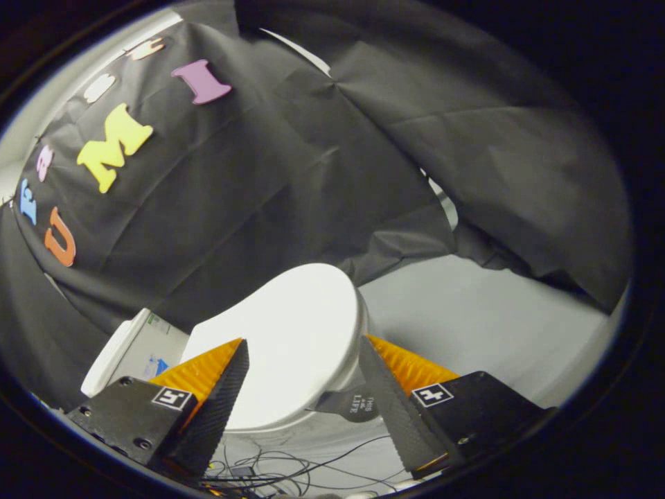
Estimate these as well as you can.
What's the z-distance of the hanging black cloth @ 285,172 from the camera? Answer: 82.8 cm
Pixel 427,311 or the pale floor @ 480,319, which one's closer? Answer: the pale floor @ 480,319
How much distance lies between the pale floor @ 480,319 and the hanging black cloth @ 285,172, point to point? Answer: 89.9 cm
